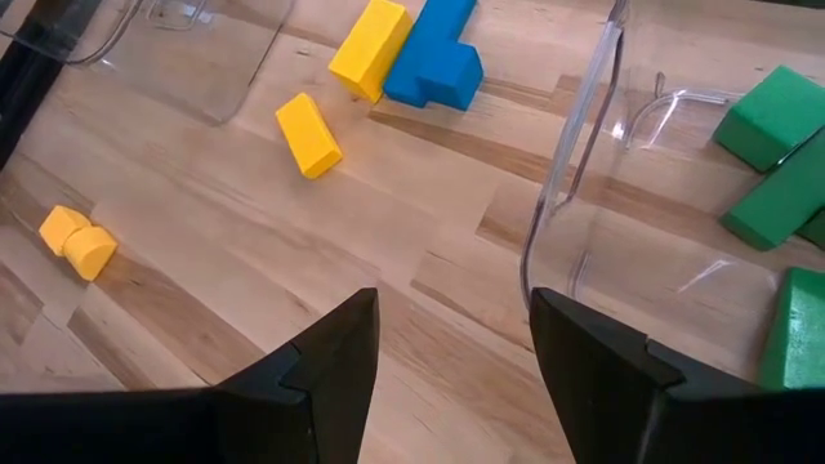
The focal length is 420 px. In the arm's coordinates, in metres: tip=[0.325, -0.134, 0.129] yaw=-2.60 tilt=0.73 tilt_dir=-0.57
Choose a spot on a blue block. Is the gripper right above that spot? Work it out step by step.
Blue block: at (451, 75)
Going straight down, the gripper lands at: (532, 330)
Gap right in the image ≈ -0.033 m
Gap up in the image ≈ 0.149 m
Image right, in the arm's axes = (cos(yaw), sin(yaw)) = (cos(-2.60), sin(-2.60)) = (-0.857, -0.516)
Image up, in the arm's axes = (-sin(yaw), cos(yaw)) = (0.516, -0.857)
Move = gap right * image right + gap up * image up = -0.033 * (-0.857, -0.516) + 0.149 * (0.516, -0.857) = (0.105, -0.111) m
Target = tip + move = (0.325, -0.134) + (0.105, -0.111) = (0.430, -0.245) m
Distance to move = sqrt(0.105^2 + (-0.111)^2) = 0.153 m
Lined up (within 0.02 m)? 0.153 >= 0.02, so no
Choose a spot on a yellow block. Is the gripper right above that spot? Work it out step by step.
Yellow block: at (362, 62)
Going straight down, the gripper lands at: (532, 330)
Gap right in the image ≈ -0.094 m
Gap up in the image ≈ 0.175 m
Image right, in the arm's axes = (cos(yaw), sin(yaw)) = (cos(-2.60), sin(-2.60)) = (-0.857, -0.516)
Image up, in the arm's axes = (-sin(yaw), cos(yaw)) = (0.516, -0.857)
Move = gap right * image right + gap up * image up = -0.094 * (-0.857, -0.516) + 0.175 * (0.516, -0.857) = (0.171, -0.101) m
Target = tip + move = (0.325, -0.134) + (0.171, -0.101) = (0.496, -0.235) m
Distance to move = sqrt(0.171^2 + (-0.101)^2) = 0.199 m
Lined up (within 0.02 m)? 0.199 >= 0.02, so no
